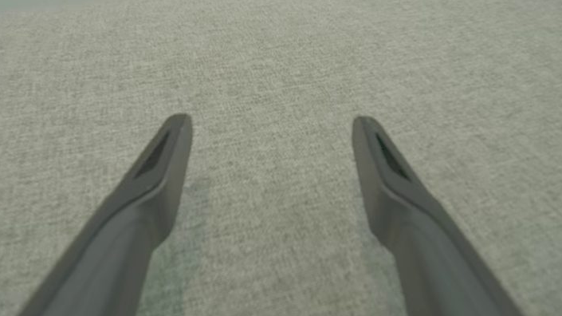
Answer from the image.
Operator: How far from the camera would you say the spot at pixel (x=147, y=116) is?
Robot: 13.6 centimeters.
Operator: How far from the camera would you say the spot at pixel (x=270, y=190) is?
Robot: 11.5 centimeters.
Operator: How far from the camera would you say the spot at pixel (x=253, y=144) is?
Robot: 12.8 centimeters.
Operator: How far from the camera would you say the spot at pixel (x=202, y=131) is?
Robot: 13.1 centimeters.
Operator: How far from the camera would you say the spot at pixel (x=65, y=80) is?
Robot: 15.0 centimeters.
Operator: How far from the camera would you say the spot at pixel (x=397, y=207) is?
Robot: 7.8 centimeters.
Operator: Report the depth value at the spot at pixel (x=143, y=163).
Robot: 8.6 centimeters.
